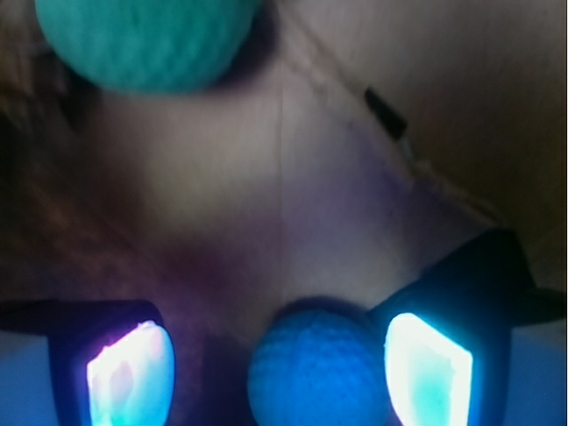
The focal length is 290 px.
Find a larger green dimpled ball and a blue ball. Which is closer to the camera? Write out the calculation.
Larger green dimpled ball: pixel (146, 40), depth: about 4.3 cm
Blue ball: pixel (310, 368), depth: about 7.4 cm
Compare the depths: 4.3 < 7.4
Answer: larger green dimpled ball
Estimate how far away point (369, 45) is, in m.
0.063
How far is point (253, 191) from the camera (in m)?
0.085
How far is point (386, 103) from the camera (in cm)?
6.8
